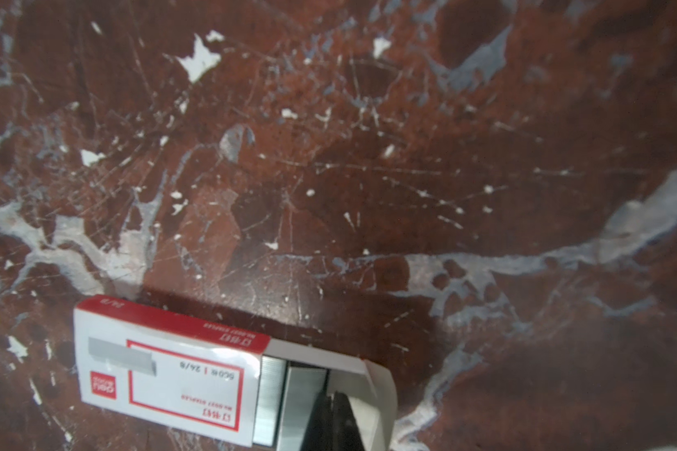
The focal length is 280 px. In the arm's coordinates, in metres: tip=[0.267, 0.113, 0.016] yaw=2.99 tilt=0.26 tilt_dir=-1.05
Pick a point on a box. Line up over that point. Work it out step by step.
Box: pixel (211, 379)
Where the gripper would land: (329, 384)
Error right in the picture ≈ -0.039 m
Error up in the picture ≈ 0.006 m
Picture right, in the arm's axes = (cos(yaw), sin(yaw)) = (cos(2.99), sin(2.99)) = (-0.989, 0.151)
Picture up, in the arm's axes = (-sin(yaw), cos(yaw)) = (-0.151, -0.989)
Move = error right · picture right + error up · picture up = -0.039 · (-0.989, 0.151) + 0.006 · (-0.151, -0.989) = (0.038, -0.012) m
Target = tip + move = (0.267, 0.113) + (0.038, -0.012) = (0.305, 0.101) m
Distance to move = √(0.038² + (-0.012)²) = 0.040 m
Lined up already (within 0.02 m)? 0.040 ≥ 0.02, so no
